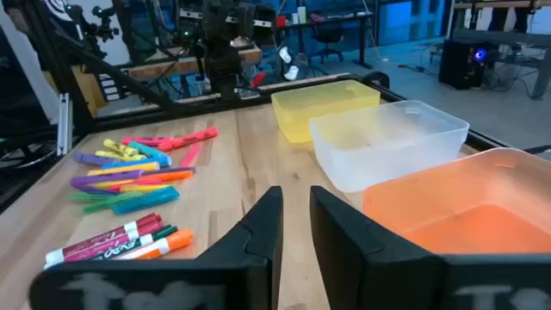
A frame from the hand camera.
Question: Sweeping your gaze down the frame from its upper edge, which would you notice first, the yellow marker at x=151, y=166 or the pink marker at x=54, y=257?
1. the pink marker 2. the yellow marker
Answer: 2

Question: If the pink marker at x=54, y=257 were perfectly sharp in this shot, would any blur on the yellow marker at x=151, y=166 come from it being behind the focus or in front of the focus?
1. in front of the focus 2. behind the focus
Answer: 2

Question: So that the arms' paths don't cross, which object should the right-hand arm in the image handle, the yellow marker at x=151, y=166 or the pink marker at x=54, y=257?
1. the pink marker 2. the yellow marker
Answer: 2

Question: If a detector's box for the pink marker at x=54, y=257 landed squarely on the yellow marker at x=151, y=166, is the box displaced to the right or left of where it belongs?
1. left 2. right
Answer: 2

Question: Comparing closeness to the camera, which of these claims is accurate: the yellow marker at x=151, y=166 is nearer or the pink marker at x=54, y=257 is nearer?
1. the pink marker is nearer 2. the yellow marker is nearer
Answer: 1

